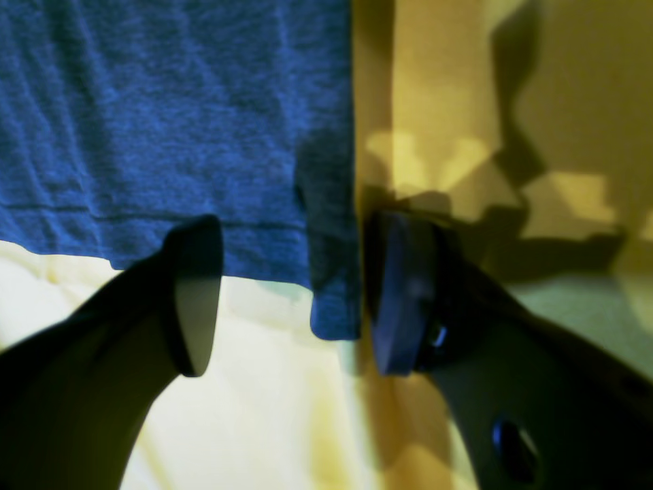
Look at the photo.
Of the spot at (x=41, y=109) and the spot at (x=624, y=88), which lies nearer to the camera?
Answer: The spot at (x=624, y=88).
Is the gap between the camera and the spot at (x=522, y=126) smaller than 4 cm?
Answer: No.
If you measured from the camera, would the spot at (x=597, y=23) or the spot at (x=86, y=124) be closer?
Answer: The spot at (x=597, y=23).
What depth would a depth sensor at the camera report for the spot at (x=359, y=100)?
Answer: Roughly 9.7 cm.
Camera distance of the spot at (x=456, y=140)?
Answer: Roughly 9.6 cm.
